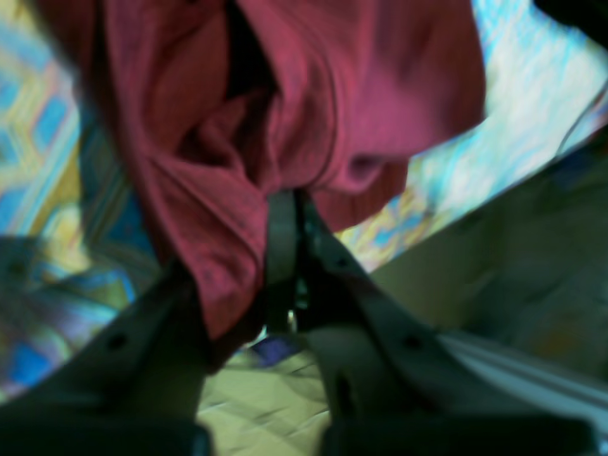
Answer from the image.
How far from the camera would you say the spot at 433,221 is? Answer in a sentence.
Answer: In camera coordinates, the spot at 433,221 has a depth of 32.6 cm.
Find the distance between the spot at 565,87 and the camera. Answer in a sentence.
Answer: Measured from the camera, the spot at 565,87 is 49.8 cm away.
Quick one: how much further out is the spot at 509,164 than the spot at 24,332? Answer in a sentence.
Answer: Subtracting the depth of the spot at 24,332 from that of the spot at 509,164 gives 29.0 cm.
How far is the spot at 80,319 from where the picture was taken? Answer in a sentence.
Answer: In this image, the depth of the spot at 80,319 is roughly 14.0 cm.
